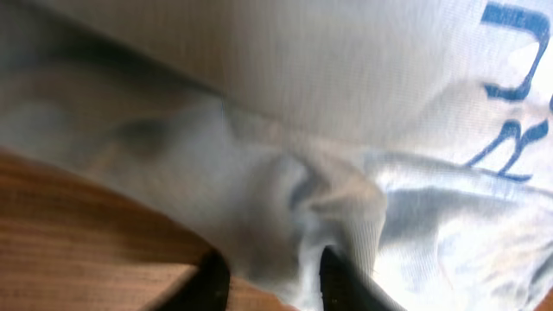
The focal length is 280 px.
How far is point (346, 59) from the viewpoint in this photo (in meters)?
0.080

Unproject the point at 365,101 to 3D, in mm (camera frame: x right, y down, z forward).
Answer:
(27, -17, 87)

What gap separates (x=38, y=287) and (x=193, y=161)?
0.060 metres

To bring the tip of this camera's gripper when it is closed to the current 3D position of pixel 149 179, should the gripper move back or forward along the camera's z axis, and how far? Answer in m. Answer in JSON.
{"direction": "back", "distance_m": 0.018}

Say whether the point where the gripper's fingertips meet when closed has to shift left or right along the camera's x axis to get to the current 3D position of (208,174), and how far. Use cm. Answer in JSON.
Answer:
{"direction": "left", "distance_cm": 1.9}

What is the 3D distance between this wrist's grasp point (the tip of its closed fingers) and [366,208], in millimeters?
37

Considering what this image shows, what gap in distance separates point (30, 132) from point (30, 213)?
0.078ft

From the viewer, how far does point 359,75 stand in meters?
0.083

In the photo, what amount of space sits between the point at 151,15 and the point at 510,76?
116mm

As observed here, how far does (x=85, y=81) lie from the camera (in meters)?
0.066

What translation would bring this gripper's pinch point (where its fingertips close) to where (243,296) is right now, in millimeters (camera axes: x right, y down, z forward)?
(-12, 19, 10)

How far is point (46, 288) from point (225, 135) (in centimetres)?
7.1

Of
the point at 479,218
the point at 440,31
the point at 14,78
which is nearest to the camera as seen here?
the point at 14,78

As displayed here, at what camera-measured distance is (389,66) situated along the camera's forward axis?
0.276ft

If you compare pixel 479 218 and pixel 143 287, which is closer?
pixel 143 287

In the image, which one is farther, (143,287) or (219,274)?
(143,287)

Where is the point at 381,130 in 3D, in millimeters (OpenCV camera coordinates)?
(34, -8, 92)

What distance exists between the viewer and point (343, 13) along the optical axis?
75mm

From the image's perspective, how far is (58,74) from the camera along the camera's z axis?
64 mm

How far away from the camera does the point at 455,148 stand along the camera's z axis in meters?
0.103

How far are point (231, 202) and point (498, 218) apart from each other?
12.3 cm

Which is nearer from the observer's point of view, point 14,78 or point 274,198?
point 14,78

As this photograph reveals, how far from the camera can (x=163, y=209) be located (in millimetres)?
83

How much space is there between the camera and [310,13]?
73 mm

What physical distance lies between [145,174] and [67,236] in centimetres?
3.0

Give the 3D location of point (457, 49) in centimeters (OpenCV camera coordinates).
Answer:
(5.7, -3.4, 8.8)

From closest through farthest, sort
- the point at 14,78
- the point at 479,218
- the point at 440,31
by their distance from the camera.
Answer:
1. the point at 14,78
2. the point at 440,31
3. the point at 479,218
